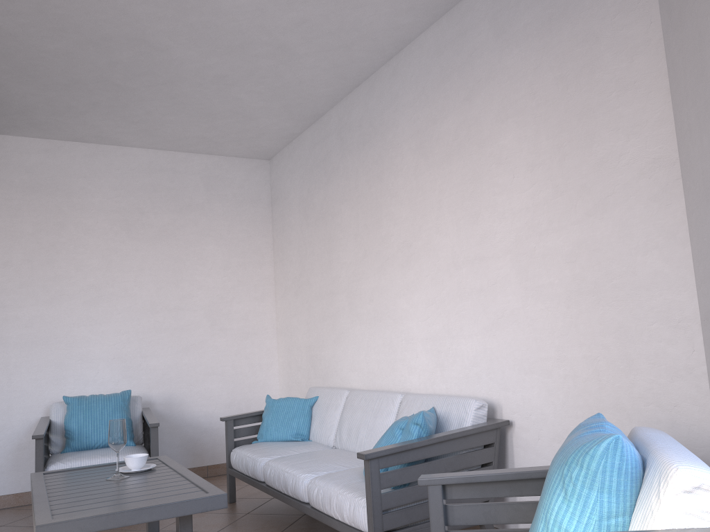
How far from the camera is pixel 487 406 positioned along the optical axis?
3009 millimetres

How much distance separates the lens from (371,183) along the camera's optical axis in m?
4.25

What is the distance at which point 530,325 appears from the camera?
9.54 ft

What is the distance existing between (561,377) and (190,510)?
1675 millimetres

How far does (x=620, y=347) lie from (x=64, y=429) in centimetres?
388

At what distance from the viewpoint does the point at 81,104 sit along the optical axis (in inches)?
175

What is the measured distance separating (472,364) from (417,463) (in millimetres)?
674

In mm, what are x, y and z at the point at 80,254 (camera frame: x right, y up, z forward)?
(-2270, 95, 5090)

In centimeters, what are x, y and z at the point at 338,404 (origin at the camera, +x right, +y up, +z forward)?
(-12, -94, 416)

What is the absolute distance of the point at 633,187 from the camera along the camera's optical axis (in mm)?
2421

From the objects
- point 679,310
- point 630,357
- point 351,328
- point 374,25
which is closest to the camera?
point 679,310

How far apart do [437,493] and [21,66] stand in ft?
11.7

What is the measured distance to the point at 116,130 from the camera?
4997 millimetres

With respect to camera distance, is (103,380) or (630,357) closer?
(630,357)

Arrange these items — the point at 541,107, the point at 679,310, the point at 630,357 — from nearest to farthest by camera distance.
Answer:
1. the point at 679,310
2. the point at 630,357
3. the point at 541,107

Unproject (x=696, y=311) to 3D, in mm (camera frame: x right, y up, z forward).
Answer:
(1216, -162, 2190)

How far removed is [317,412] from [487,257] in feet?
6.07

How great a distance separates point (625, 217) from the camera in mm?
2453

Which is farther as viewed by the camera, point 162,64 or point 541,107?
point 162,64

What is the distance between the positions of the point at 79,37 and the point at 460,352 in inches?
111

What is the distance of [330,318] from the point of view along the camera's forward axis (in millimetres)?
4790

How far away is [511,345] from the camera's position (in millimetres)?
3017

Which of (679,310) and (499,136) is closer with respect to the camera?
(679,310)
